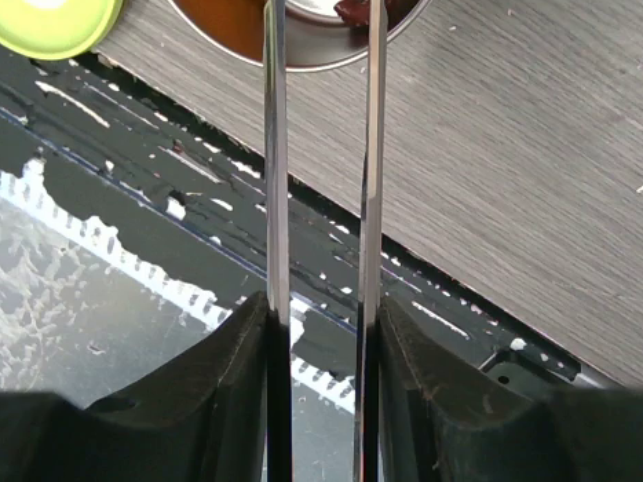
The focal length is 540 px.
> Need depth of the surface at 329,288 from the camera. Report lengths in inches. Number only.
12.8
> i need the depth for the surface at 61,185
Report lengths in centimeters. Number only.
34.8
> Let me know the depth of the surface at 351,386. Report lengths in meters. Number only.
0.359
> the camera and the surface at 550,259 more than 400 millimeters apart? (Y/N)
N
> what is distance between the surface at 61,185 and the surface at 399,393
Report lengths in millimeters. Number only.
327
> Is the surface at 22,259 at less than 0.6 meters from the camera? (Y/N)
Y
